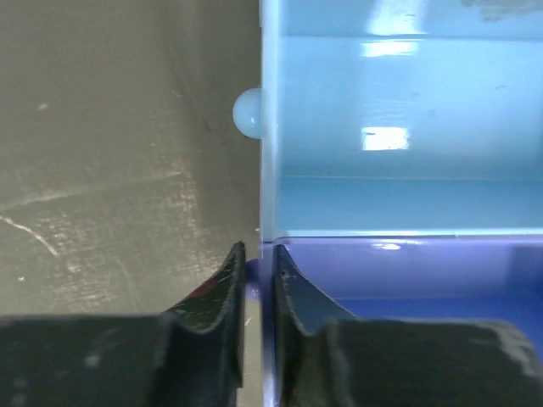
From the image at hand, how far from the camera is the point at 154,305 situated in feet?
0.629

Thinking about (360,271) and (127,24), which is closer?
(127,24)

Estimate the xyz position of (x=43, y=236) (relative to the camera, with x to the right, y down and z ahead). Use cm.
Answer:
(-11.8, 1.6, 17.1)

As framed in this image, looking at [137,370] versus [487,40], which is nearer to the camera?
[137,370]

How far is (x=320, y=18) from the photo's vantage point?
153 mm

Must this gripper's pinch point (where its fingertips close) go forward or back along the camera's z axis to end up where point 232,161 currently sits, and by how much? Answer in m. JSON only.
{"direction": "forward", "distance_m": 0.023}

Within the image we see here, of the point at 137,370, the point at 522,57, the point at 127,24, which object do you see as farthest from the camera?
the point at 522,57

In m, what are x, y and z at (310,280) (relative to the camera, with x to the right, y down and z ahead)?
(0.023, 0.043, 0.193)

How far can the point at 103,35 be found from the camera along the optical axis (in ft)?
0.480

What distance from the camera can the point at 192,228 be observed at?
180 millimetres

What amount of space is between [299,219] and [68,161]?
116mm

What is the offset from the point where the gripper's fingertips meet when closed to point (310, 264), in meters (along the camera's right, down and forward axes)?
(0.026, 0.013, 0.041)

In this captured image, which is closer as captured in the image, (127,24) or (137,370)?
(137,370)

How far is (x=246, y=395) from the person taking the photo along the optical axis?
0.222 metres

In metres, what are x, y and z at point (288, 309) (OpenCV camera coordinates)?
(0.004, 0.025, 0.080)

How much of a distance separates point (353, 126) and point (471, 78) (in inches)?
2.61

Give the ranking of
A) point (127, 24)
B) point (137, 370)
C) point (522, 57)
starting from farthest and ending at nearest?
point (522, 57) > point (127, 24) > point (137, 370)

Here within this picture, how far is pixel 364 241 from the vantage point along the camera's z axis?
18.7 centimetres

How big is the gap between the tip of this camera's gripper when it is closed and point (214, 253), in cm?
4.7

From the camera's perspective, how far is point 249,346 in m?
0.210

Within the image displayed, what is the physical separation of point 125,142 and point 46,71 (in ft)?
0.144

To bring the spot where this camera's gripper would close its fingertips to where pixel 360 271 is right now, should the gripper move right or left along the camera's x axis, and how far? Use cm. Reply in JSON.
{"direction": "right", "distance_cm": 5.5}

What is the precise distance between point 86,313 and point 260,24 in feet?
0.606

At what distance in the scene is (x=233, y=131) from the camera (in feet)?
0.549

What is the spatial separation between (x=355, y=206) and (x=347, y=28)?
0.283 ft

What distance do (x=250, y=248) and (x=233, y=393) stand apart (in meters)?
0.111

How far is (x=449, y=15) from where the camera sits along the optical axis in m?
0.159
